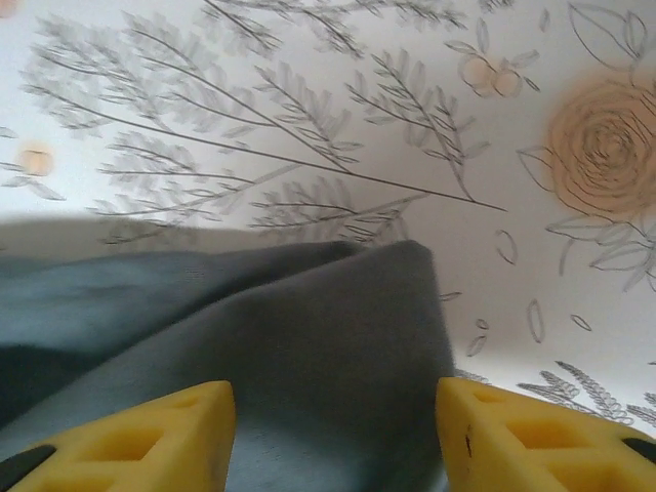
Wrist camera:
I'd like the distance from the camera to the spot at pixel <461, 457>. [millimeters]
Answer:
I'd say 78 millimeters.
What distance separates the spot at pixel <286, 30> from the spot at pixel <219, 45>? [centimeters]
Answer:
That's roughly 2.1 centimeters.
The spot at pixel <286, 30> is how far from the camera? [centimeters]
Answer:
Roughly 12.2 centimeters from the viewpoint.
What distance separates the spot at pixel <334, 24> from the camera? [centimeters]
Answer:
12.2 centimeters, roughly.
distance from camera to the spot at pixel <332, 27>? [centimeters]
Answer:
12.2 centimeters, roughly.
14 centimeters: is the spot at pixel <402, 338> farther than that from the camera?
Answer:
No.
